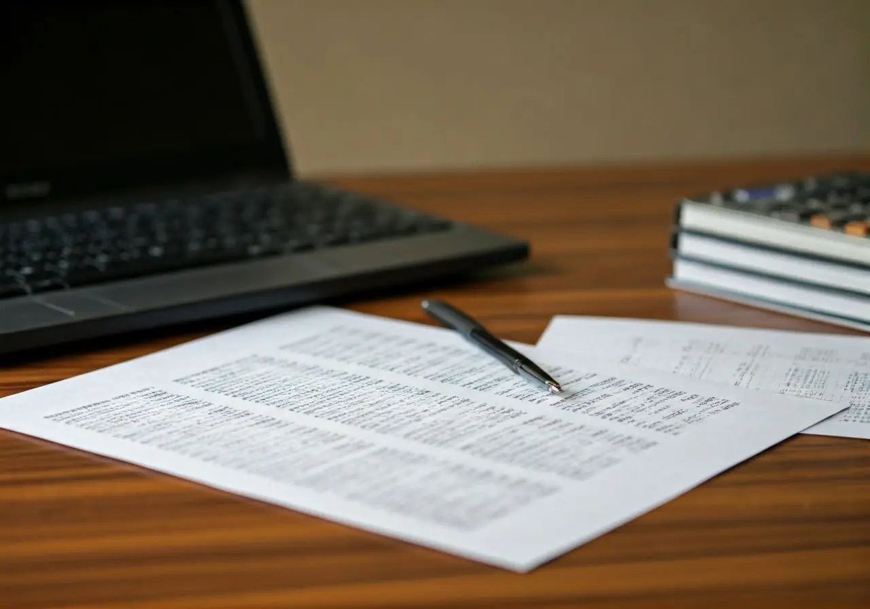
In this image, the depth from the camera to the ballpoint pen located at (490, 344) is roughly 84.9 cm.
